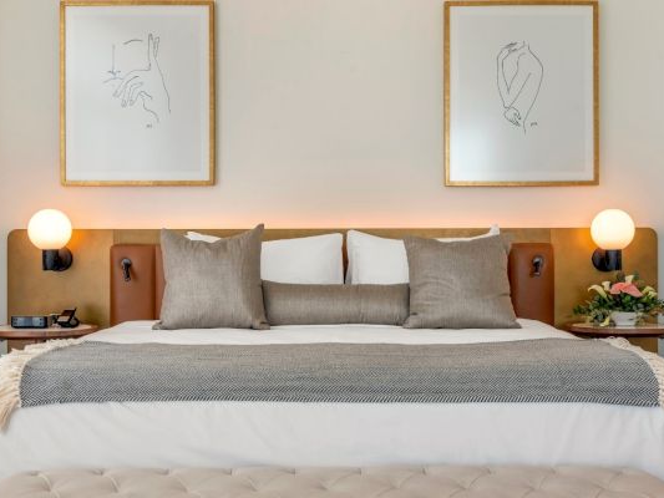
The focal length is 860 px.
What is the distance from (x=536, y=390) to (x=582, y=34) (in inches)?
100

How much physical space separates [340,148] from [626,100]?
1457 mm

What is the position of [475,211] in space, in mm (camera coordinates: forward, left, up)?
(4346, -725, 192)

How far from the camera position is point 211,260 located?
3.59 m

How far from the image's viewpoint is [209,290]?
139 inches

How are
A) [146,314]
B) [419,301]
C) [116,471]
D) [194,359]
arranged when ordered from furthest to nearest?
[146,314] > [419,301] > [194,359] > [116,471]

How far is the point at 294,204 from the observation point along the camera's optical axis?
14.2 ft

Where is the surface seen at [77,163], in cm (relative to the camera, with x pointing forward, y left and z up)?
(431, 128, 43)

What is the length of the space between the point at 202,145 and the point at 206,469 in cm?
245

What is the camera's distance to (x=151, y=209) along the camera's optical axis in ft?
14.2

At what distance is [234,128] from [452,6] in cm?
125

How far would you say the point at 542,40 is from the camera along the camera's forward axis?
4.31 metres

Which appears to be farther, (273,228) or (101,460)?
(273,228)

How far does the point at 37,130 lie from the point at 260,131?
1131mm

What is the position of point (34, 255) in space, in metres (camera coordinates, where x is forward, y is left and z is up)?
(4.25, 1.48, -0.03)

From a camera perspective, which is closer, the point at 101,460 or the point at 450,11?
the point at 101,460

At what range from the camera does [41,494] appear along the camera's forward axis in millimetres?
1915

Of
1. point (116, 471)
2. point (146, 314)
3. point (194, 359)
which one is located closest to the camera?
point (116, 471)

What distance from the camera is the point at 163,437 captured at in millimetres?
2289

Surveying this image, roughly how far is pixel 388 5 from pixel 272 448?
2736 millimetres

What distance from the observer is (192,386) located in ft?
7.71

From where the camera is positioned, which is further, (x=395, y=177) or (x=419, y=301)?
(x=395, y=177)

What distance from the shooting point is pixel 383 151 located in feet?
14.2
